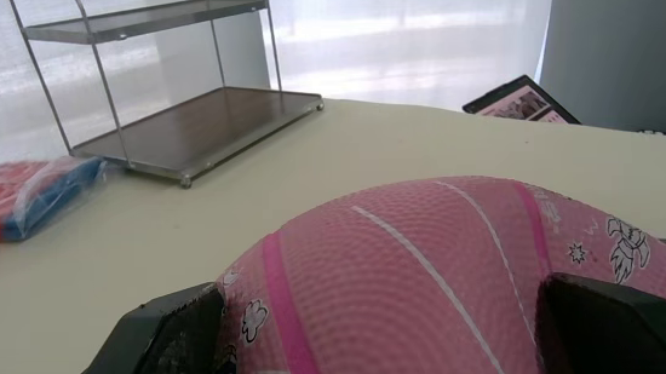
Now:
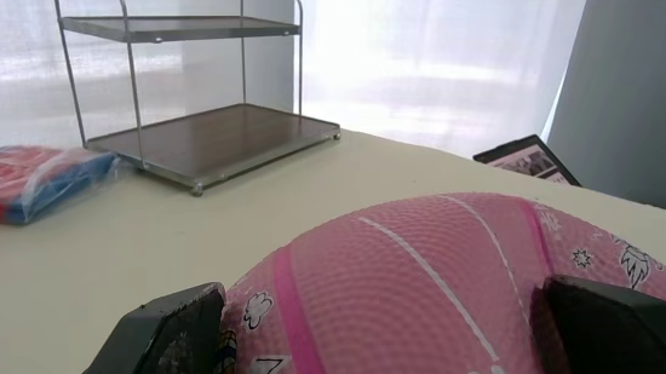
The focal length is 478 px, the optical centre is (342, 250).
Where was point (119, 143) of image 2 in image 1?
[103, 146]
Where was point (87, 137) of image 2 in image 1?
[72, 144]
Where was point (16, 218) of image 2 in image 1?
[13, 235]
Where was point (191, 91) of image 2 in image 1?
[169, 82]
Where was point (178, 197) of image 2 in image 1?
[168, 192]
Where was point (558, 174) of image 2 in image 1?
[553, 113]
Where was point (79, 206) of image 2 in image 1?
[72, 215]
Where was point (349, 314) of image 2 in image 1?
moved
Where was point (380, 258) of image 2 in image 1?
moved
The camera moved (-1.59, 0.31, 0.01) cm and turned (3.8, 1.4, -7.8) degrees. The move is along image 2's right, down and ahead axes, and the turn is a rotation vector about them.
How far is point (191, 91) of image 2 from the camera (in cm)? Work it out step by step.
Match in image 1: (169, 82)
Lens distortion: small
Corrected for the turn = (169, 82) rotated by (-3.8, -1.4, 7.8) degrees = (182, 93)
Parallax in x = 182 - 191 = -9 px, too small to triangulate
Depth by eye ≈ 80.8 cm
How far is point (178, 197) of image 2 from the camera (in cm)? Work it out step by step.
Match in image 1: (168, 192)
Lens distortion: small
Corrected for the turn = (168, 192) rotated by (-3.8, -1.4, 7.8) degrees = (163, 200)
Parallax in x = 163 - 178 = -15 px
Pixels from centre = 163 - 342 = -179 px
Depth = (focal length × move right - pixels from centre × move ahead) / parallax = (478 × (-1.59) - (-179) × 0.01) / (-15) = (-760.02 - (-1.79)) / (-15) = -758.23 / (-15) = 50.5 cm
